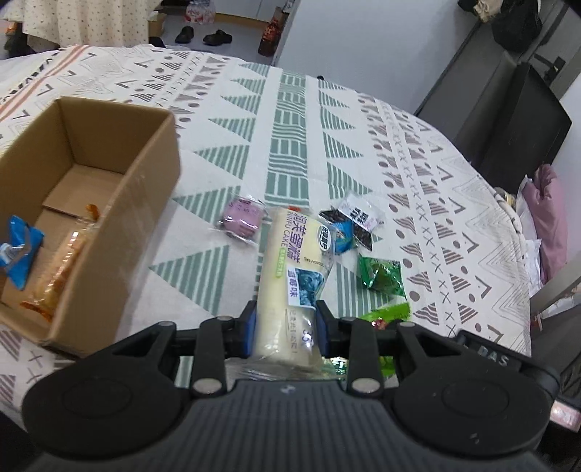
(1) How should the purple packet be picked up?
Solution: Gently, without crushing it
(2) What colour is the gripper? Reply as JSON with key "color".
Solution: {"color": "black"}
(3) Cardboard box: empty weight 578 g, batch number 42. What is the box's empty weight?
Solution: 578 g
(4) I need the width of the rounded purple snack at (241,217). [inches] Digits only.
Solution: 1.6
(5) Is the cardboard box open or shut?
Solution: Open
